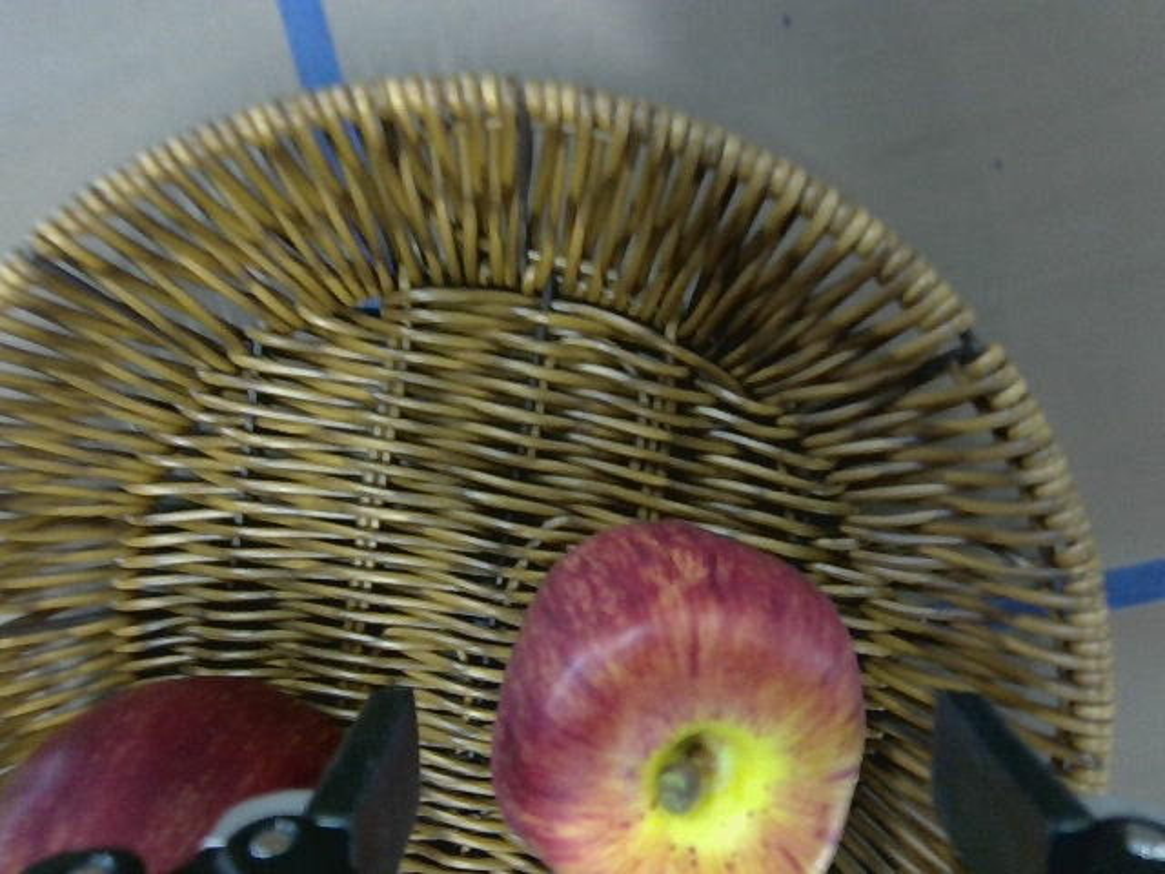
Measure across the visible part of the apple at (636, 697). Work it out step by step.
Physical size ≈ 6.2 cm
Edges: (501, 697), (861, 697)
Apparent size = 861 − 501 = 360 px
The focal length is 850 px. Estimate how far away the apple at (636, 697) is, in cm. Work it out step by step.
Depth = focal length × physical size ÷ apparent size = 850 × 6.2 ÷ 360 = 14.6 cm
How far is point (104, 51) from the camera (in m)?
0.19
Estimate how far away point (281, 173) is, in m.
0.16
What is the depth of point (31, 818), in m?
0.14
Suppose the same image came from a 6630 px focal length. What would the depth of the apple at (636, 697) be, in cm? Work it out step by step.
Depth = focal length × physical size ÷ apparent size = 6630 × 6.2 ÷ 360 = 114.2 cm
